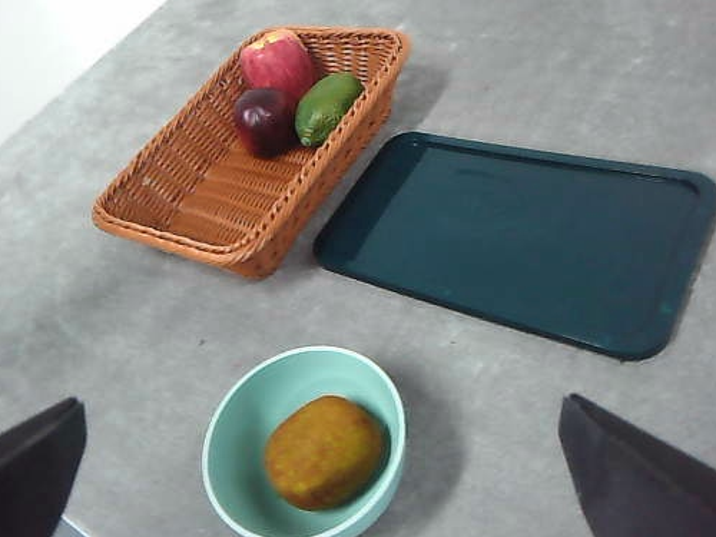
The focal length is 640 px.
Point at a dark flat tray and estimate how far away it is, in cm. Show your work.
Location: (524, 236)
Opposite edges: (358, 177), (694, 276)
Size in the image = √((694 - 358)² + (276 - 177)²) = 350 px
Physical size ≈ 27.3 cm
Distance = focal length × physical size / size in the image = 640 × 27.3 / 350 = 49.9 cm
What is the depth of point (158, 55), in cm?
86.4
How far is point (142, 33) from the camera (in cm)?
92.5
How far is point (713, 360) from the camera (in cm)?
37.9
